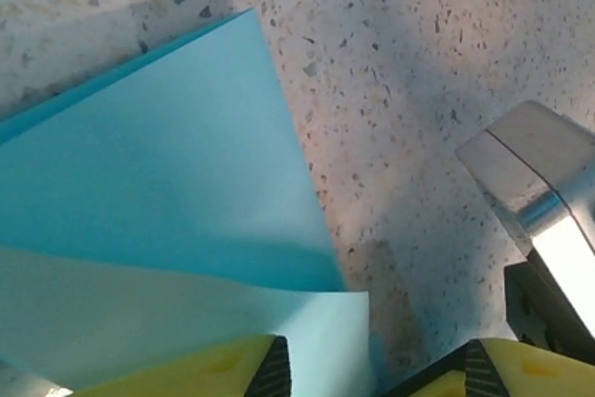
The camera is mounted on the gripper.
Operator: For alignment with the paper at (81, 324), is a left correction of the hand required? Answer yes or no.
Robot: yes
